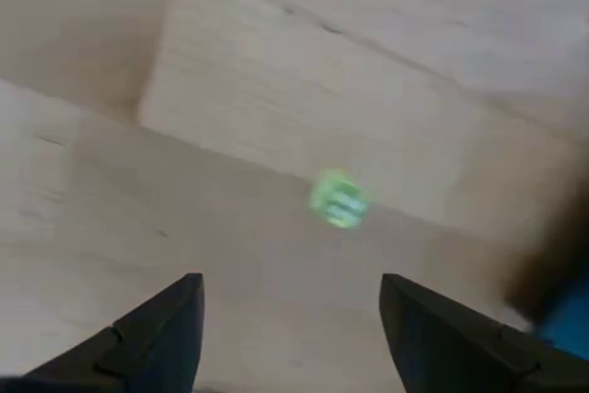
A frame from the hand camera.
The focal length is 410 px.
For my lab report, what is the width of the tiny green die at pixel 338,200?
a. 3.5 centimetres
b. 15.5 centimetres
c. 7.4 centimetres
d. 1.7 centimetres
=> d.
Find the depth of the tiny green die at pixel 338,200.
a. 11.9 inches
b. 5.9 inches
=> b.
